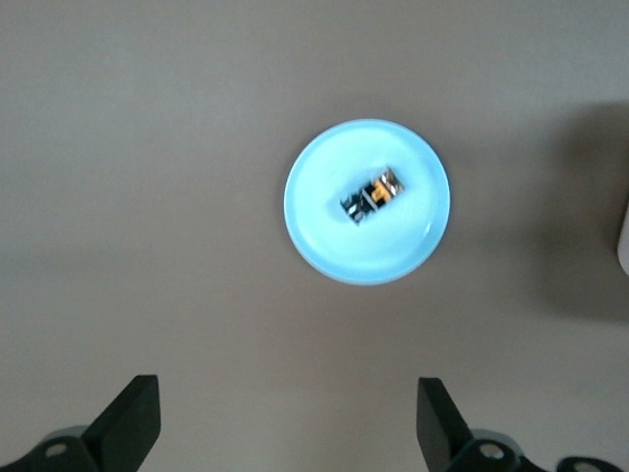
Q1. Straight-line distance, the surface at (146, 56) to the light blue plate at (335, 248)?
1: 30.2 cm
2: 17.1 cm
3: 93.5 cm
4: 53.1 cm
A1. 1

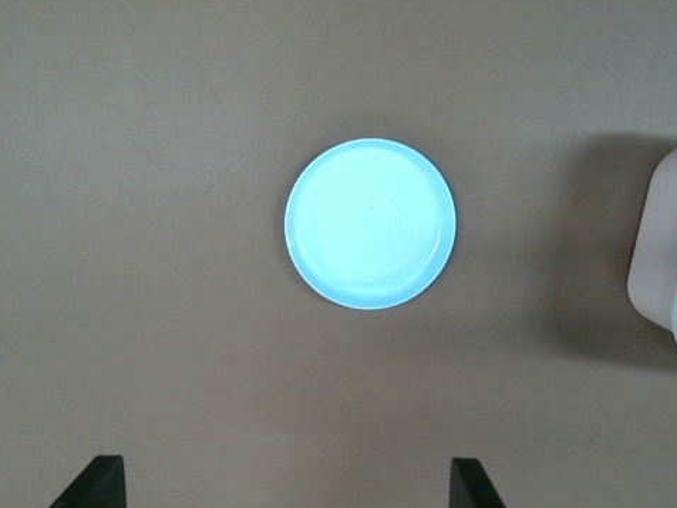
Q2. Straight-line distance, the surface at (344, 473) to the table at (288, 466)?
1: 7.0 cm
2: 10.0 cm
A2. 1

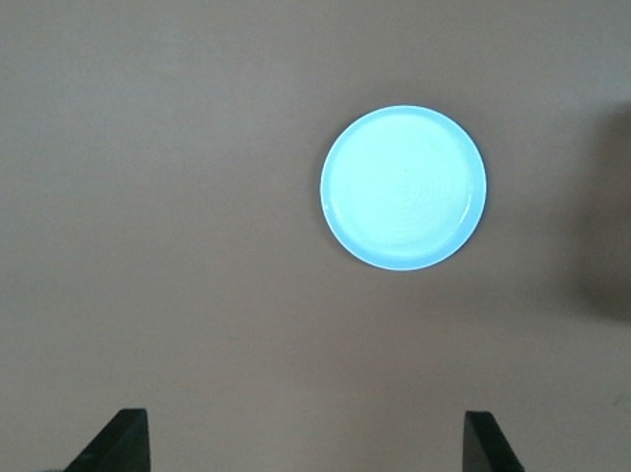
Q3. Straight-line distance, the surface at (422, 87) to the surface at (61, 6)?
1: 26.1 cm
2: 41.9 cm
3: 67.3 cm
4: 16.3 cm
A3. 2

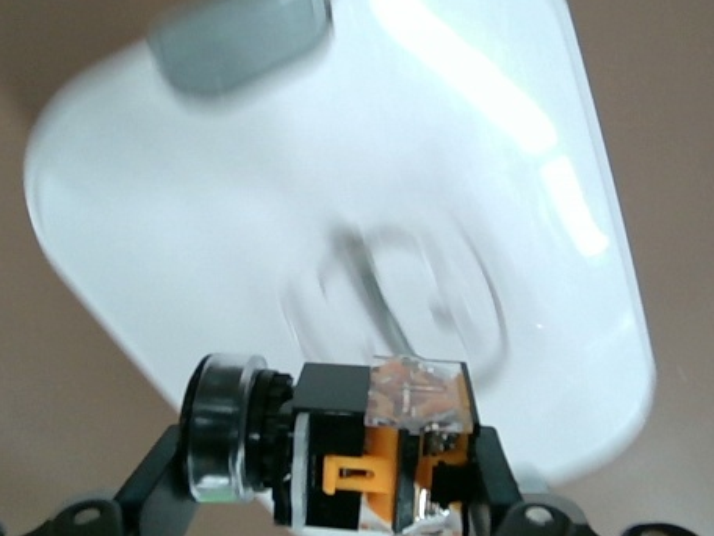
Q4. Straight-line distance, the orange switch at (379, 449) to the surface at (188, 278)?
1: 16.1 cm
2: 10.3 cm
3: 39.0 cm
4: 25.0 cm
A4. 1

